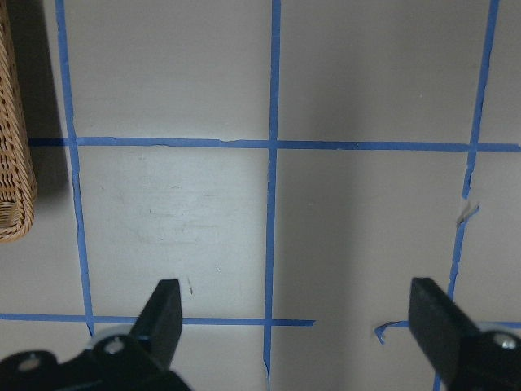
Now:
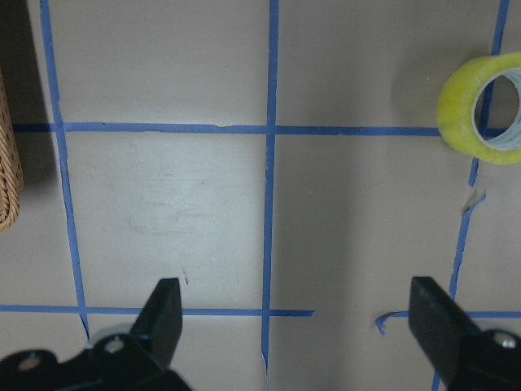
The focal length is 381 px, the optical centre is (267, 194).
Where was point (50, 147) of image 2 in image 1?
[63, 160]
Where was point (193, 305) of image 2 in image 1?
[197, 314]
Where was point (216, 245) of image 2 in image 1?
[220, 255]
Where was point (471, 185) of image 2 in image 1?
[465, 197]
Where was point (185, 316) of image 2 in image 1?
[188, 325]
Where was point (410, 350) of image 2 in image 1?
[410, 360]
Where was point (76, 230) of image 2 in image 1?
[86, 241]
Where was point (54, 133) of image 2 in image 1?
[67, 147]
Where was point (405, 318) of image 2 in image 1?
[405, 328]
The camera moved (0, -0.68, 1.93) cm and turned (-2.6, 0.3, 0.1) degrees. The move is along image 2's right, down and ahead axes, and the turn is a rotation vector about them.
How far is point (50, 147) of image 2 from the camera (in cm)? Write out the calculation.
Same point in image 1: (63, 160)
Lens distortion: small
Without the rotation = (63, 160) rotated by (2.6, -0.3, -0.1) degrees = (59, 143)
Shift in x = 59 - 50 = 9 px, too small to triangulate
Depth ~ 43.1 cm
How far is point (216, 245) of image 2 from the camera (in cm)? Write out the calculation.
Same point in image 1: (220, 255)
Lens distortion: small
Without the rotation = (220, 255) rotated by (2.6, -0.3, -0.1) degrees = (218, 238)
Shift in y = 238 - 245 = -7 px, too small to triangulate
Depth ~ 46.7 cm
